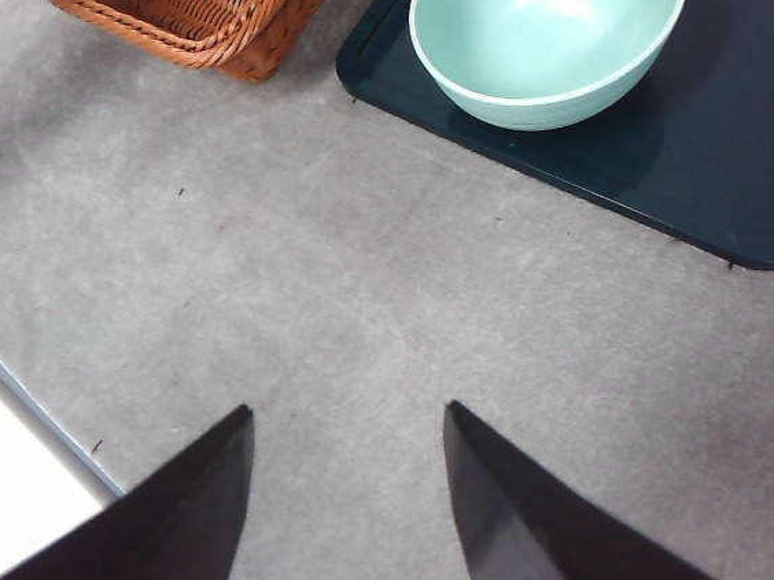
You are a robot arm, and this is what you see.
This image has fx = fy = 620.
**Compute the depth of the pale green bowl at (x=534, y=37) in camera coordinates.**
33.7 centimeters.

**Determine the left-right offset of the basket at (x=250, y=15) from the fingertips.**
5.1 centimeters left.

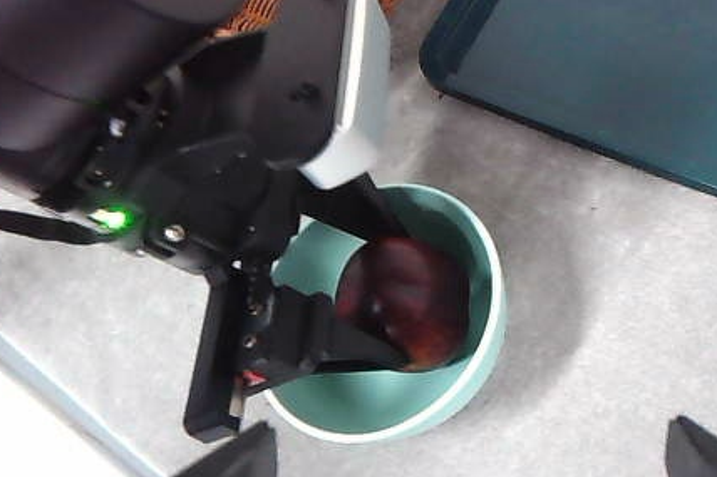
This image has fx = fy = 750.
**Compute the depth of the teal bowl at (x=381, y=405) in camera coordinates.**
33.9 centimeters.

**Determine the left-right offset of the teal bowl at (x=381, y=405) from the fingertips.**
4.1 centimeters left.

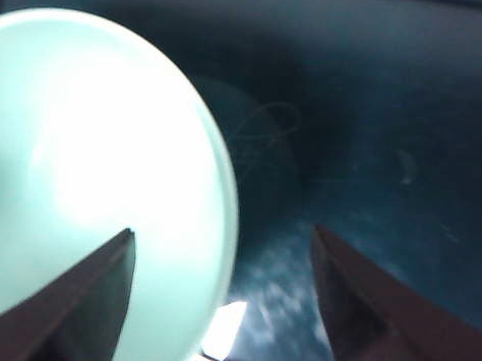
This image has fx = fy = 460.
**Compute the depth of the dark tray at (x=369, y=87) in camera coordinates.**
16.0 centimeters.

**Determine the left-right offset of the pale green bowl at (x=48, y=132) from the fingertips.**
7.0 centimeters left.

